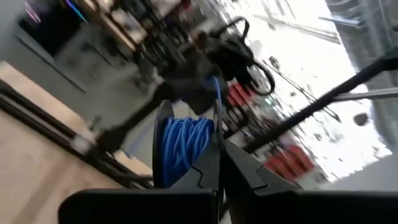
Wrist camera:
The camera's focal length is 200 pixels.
With the gripper as reference, the spool at (186, 145) sits to the left.
